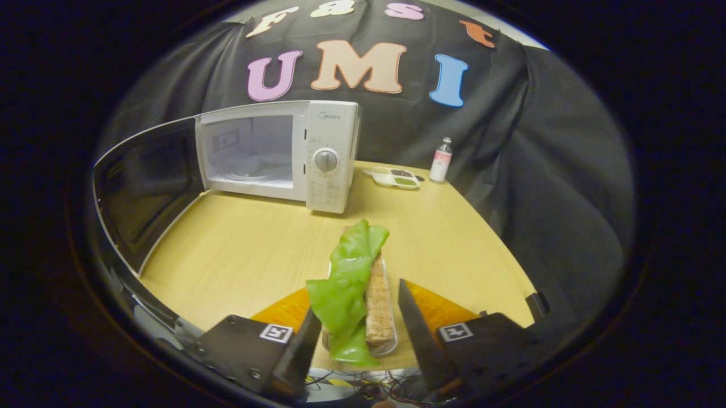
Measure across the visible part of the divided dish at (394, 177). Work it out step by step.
True size: about 18.2 cm
Edges: (369, 174), (419, 181)
Size in pixels = sqrt((419 - 369)^2 + (181 - 174)^2) = 50 px
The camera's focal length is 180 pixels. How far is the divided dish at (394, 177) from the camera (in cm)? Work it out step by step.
Depth = focal length * true size / size in pixels = 180 * 18.2 / 50 = 65.5 cm
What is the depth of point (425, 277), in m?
0.277
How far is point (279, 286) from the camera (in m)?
0.227
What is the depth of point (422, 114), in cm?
64.4
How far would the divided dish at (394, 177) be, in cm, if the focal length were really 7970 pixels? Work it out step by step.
Depth = focal length * true size / size in pixels = 7970 * 18.2 / 50 = 2901.1 cm
